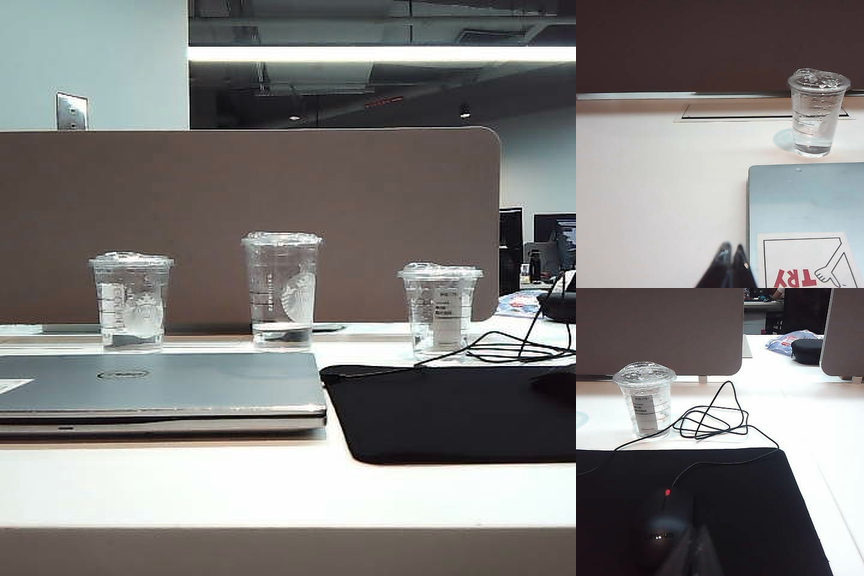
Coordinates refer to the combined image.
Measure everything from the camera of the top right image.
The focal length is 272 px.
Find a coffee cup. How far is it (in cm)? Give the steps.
Location: (817, 114)
Edges: (797, 152), (822, 71)
Size in pixels = sqrt((822 - 797)**2 + (152 - 71)**2) = 85 px
Actual size ~ 14.0 cm
Distance = focal length * actual size / size in pixels = 272 * 14.0 / 85 = 44.8 cm
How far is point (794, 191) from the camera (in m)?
0.34
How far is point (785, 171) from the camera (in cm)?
38.2
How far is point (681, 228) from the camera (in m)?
0.32
